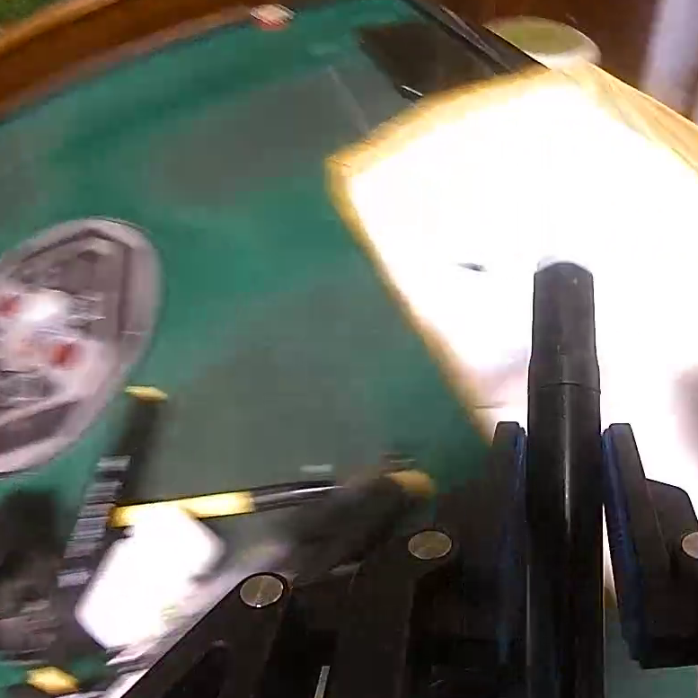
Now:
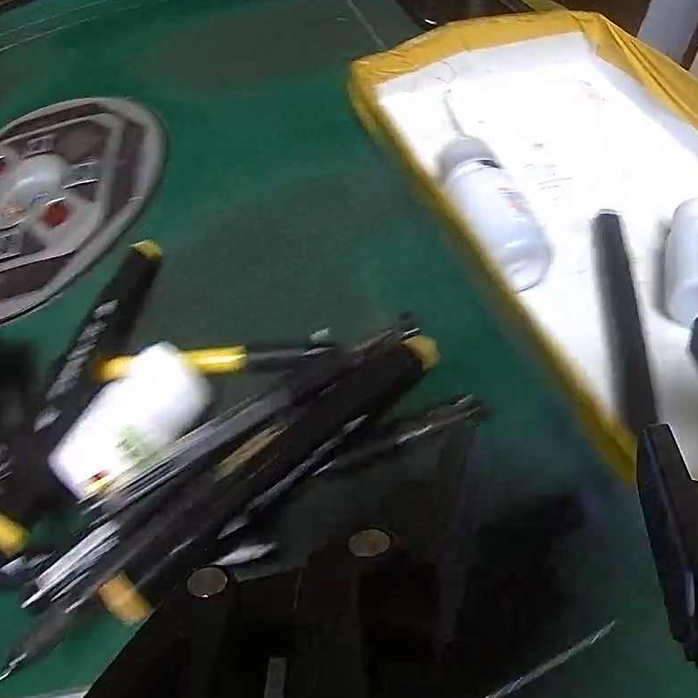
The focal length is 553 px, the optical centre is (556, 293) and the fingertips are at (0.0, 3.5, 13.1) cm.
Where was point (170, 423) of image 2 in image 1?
[185, 574]
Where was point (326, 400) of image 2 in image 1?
[327, 541]
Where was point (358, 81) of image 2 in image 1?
[335, 181]
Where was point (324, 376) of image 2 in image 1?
[323, 518]
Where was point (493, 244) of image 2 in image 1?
[475, 359]
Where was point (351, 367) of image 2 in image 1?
[347, 507]
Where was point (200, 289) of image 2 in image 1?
[206, 428]
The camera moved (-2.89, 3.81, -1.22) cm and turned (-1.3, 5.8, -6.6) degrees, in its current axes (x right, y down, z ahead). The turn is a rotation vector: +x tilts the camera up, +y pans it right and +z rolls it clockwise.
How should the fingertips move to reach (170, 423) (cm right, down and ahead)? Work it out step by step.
In image 1: (185, 574)
Lens distortion: too large to triangulate
Estimated depth ~ 14.4 cm
Right of the camera ~ -12.6 cm
Down from the camera ~ 4.2 cm
Offset = (right, down, depth) - fingertips = (-12.6, 4.2, 14.4) - (0.0, 3.5, 13.1) = (-12.6, 0.7, 1.3) cm
Would closing now pinch that exact spot? no
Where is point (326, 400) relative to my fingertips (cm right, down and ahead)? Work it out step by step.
In image 1: (327, 541)
Lens distortion: too large to triangulate
Estimated depth ~ 17.6 cm
Right of the camera ~ -7.9 cm
Down from the camera ~ 3.7 cm
Offset = (right, down, depth) - fingertips = (-7.9, 3.7, 17.6) - (0.0, 3.5, 13.1) = (-7.9, 0.2, 4.5) cm
Would closing now pinch that exact spot? no
